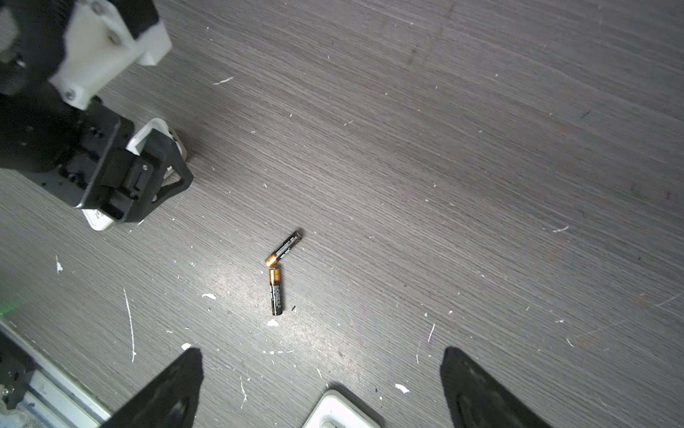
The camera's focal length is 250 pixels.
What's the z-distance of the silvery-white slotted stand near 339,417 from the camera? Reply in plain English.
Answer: Its depth is about 232mm.
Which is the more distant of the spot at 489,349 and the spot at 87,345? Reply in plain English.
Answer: The spot at 87,345, by depth.
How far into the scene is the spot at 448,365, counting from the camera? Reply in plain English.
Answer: Maybe 92mm.
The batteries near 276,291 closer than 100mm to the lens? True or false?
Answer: False.
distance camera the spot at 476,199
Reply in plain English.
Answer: It's 233mm away.
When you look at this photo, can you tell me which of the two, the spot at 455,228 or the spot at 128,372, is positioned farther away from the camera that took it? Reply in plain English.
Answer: That's the spot at 128,372.
